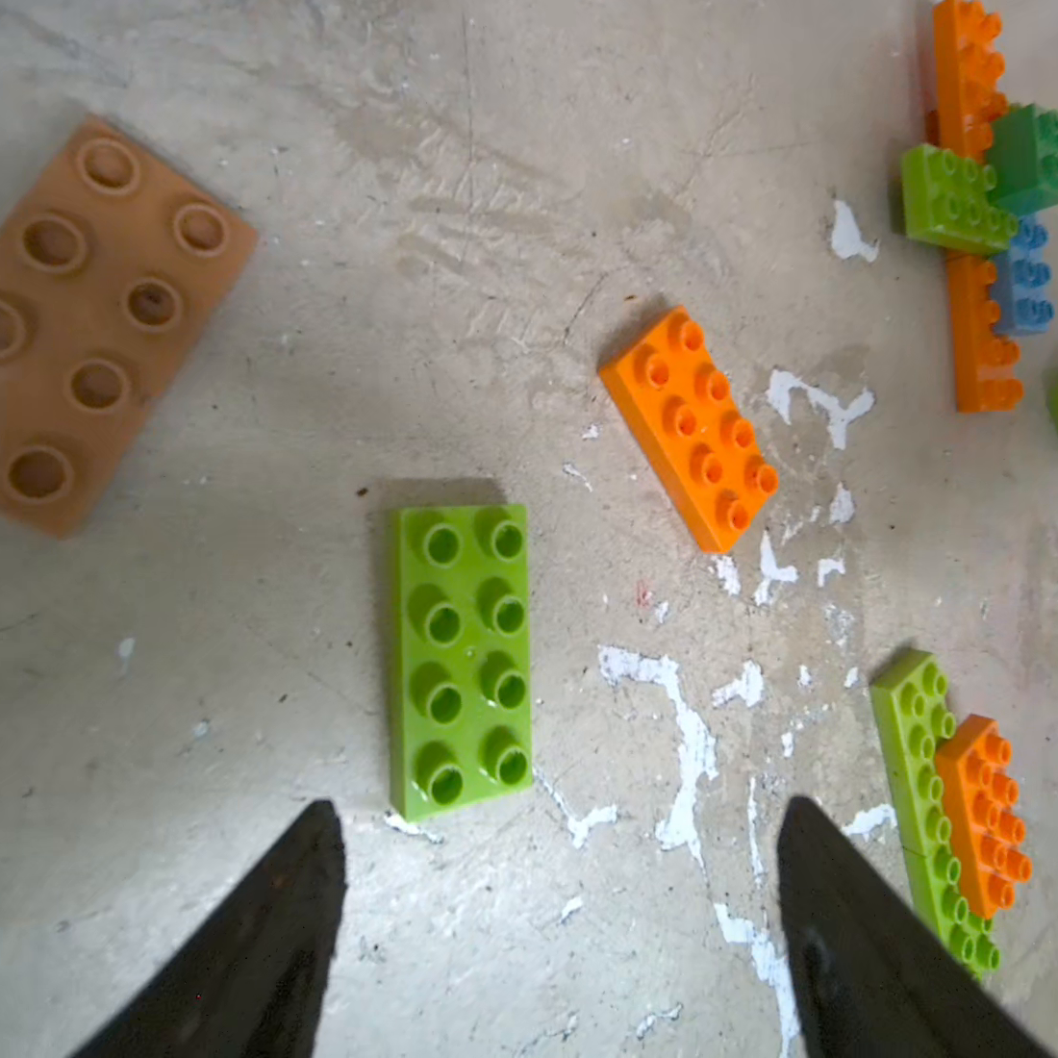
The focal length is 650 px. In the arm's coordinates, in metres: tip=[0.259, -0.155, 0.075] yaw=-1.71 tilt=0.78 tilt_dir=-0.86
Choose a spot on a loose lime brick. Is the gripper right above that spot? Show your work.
Loose lime brick: at (463, 656)
Spot straight below the gripper: (429, 739)
Offset right in the image ≈ 0.008 m
Offset up in the image ≈ 0.016 m
Image right, in the arm's axes = (cos(yaw), sin(yaw)) = (cos(-1.71), sin(-1.71)) = (-0.139, -0.990)
Image up, in the arm's axes = (-sin(yaw), cos(yaw)) = (0.990, -0.139)
Move = offset right × image right + offset up × image up = 0.008 × (-0.139, -0.990) + 0.016 × (0.990, -0.139) = (0.015, -0.010) m
Goal = tip + move = (0.259, -0.155) + (0.015, -0.010) = (0.274, -0.165) m
Distance to move = √(0.015² + (-0.010)²) = 0.018 m
Lined up (within 0.02 m)? 0.018 < 0.02, so yes
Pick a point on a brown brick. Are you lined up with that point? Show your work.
Brown brick: at (49, 324)
Spot straight below the gripper: (429, 739)
Offset right in the image ≈ -0.069 m
Offset up in the image ≈ 0.075 m
Image right, in the arm's axes = (cos(yaw), sin(yaw)) = (cos(-1.71), sin(-1.71)) = (-0.139, -0.990)
Image up, in the arm's axes = (-sin(yaw), cos(yaw)) = (0.990, -0.139)
Move = offset right × image right + offset up × image up = -0.069 × (-0.139, -0.990) + 0.075 × (0.990, -0.139) = (0.084, 0.058) m
Goal = tip + move = (0.259, -0.155) + (0.084, 0.058) = (0.343, -0.097) m
Distance to move = √(0.084² + 0.058²) = 0.102 m
Lined up (within 0.02 m)? 0.102 ≥ 0.02, so no
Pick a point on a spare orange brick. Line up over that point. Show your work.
Spare orange brick: at (693, 430)
Spot straight below the gripper: (429, 739)
Offset right in the image ≈ 0.074 m
Offset up in the image ≈ 0.069 m
Image right, in the arm's axes = (cos(yaw), sin(yaw)) = (cos(-1.71), sin(-1.71)) = (-0.139, -0.990)
Image up, in the arm's axes = (-sin(yaw), cos(yaw)) = (0.990, -0.139)
Move = offset right × image right + offset up × image up = 0.074 × (-0.139, -0.990) + 0.069 × (0.990, -0.139) = (0.058, -0.083) m
Goal = tip + move = (0.259, -0.155) + (0.058, -0.083) = (0.317, -0.238) m
Distance to move = √(0.058² + (-0.083)²) = 0.101 m
Lined up before the move (within 0.02 m)? 0.101 ≥ 0.02, so no
